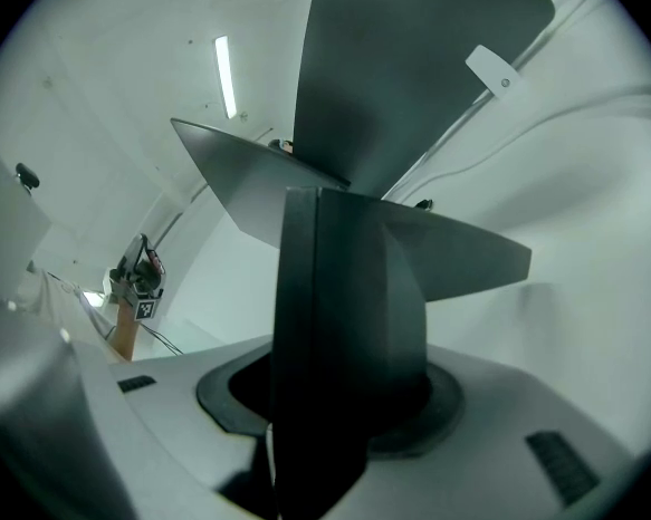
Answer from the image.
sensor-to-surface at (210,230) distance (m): 2.60
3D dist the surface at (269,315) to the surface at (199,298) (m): 1.18
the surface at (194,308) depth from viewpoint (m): 2.21
